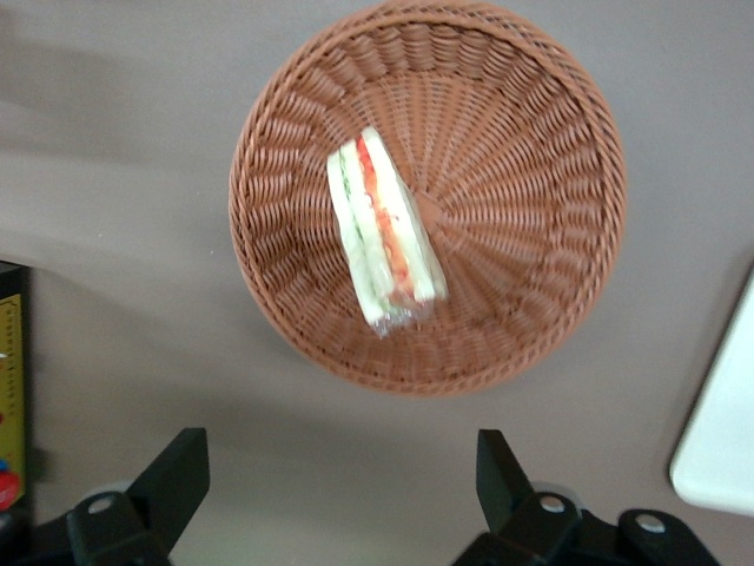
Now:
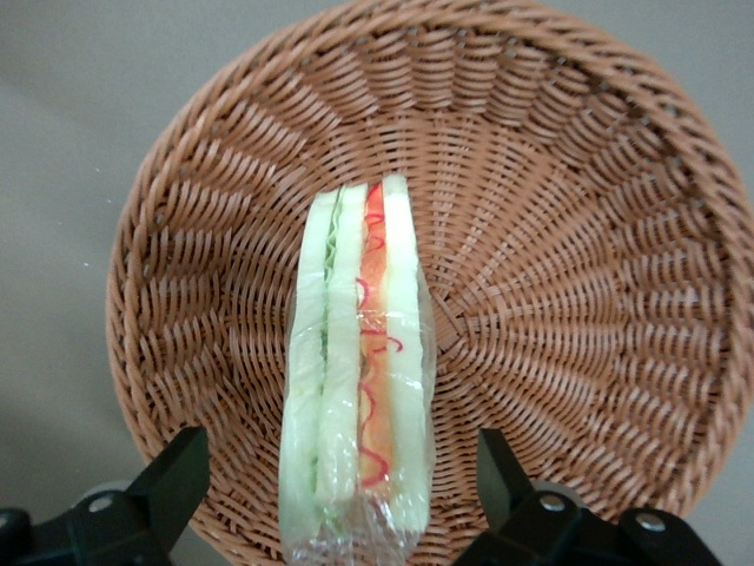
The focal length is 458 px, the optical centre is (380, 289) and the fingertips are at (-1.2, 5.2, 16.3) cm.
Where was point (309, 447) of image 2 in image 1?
[367, 279]
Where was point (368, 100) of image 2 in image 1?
[337, 89]
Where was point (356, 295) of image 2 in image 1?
[367, 202]
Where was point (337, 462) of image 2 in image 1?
[382, 278]
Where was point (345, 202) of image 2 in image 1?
[345, 154]
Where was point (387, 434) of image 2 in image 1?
[401, 258]
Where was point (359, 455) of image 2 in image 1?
[392, 274]
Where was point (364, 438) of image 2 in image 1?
[392, 266]
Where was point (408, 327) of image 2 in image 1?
[397, 207]
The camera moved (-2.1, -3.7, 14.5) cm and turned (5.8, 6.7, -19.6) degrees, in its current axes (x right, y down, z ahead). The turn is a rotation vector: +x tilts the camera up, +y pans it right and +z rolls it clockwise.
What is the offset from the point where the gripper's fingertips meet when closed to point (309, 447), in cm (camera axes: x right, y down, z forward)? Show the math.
In image 1: (367, 279)
Lens distortion: small
Corrected for the turn = (367, 279) rotated by (-5.8, -6.7, 19.6) degrees = (310, 312)
Shift in y = 312 - 447 = -135 px
Pixels from centre = 312 - 289 = 23 px
Depth = (focal length · move down - pixels from centre · move ahead) / shift = (458 · (-3.7) - 23 · 14.5) / (-135) = (-1694.6 - 333.5) / (-135) = -2028.1 / (-135) = 15.0 cm
Right of the camera = (x - centre x) · depth / focal length = (309 - 380) · 15.0 / 458 = -2.3 cm
Down from the camera = (y - centre y) · depth / focal length = (447 - 289) · 15.0 / 458 = 5.2 cm
From the fingertips = (right, down, depth) - fingertips = (-2.3, 5.2, 15.0) - (-1.2, 5.2, 16.3) = (-1.1, 0.0, -1.3) cm
Between the fingers? yes
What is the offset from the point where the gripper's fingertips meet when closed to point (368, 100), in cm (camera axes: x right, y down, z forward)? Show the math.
In image 1: (337, 89)
Lens distortion: small
Corrected for the turn = (337, 89) rotated by (-5.8, -6.7, 19.6) degrees = (346, 128)
Shift in y = 128 - 100 = 28 px
Pixels from centre = 128 - 289 = -161 px
Depth = (focal length · move down - pixels from centre · move ahead) / shift = (458 · (-3.7) - (-161) · 14.5) / 28 = (-1694.6 - (-2334.5)) / 28 = 639.9 / 28 = 22.9 cm
Right of the camera = (x - centre x) · depth / focal length = (368 - 380) · 22.9 / 458 = -0.6 cm
Down from the camera = (y - centre y) · depth / focal length = (100 - 289) · 22.9 / 458 = -9.4 cm
From the fingertips = (right, down, depth) - fingertips = (-0.6, -9.4, 22.9) - (-1.2, 5.2, 16.3) = (0.6, -14.6, 6.6) cm
Between the fingers? no
